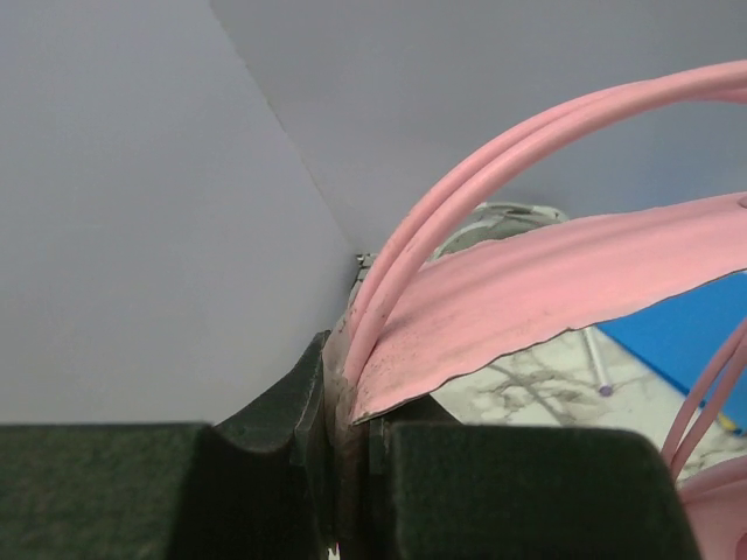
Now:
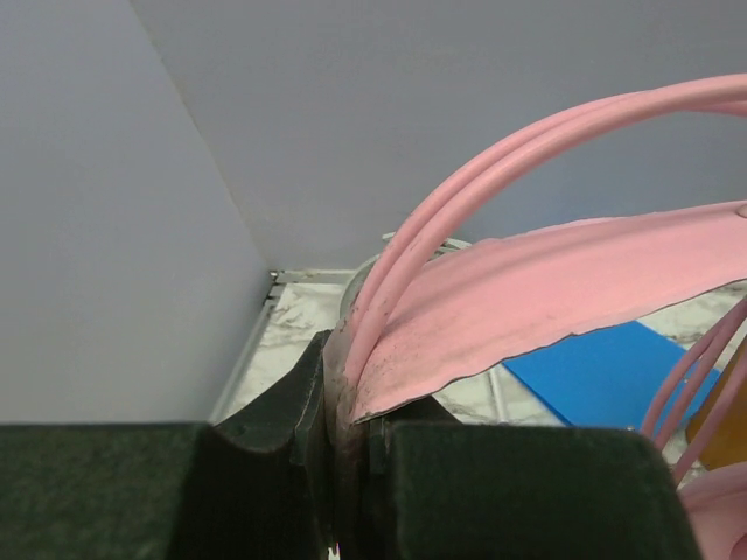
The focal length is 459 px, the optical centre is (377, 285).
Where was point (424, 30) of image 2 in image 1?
out of view
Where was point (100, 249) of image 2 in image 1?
[210, 243]
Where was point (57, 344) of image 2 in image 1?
[184, 330]
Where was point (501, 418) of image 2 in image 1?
[602, 382]
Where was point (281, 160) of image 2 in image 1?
[360, 145]
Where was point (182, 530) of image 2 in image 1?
on the gripper
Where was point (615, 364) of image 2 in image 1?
[727, 321]
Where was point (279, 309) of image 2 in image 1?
hidden
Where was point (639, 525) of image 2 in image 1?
on the gripper
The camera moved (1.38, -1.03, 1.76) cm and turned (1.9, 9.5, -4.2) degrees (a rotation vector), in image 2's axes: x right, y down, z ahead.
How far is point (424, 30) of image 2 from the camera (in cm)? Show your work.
Match in image 1: out of view, so can't triangulate
Estimated depth ~ 44.2 cm
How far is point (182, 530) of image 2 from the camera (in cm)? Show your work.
Match in image 1: it moves with the camera, so can't triangulate
Estimated depth ~ 3.0 cm
